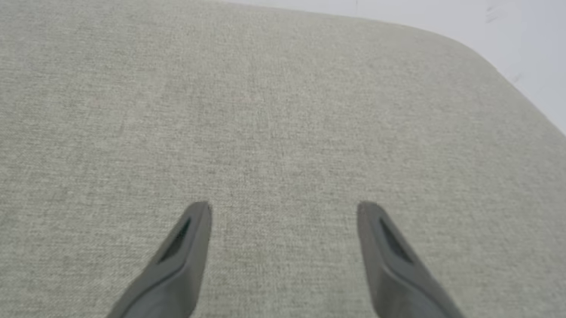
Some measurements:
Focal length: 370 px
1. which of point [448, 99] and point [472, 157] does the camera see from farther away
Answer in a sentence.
The farther one is point [448, 99].
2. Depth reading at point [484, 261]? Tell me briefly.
Estimated at 16.5 centimeters.
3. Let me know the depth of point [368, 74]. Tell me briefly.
Approximately 27.2 centimeters.
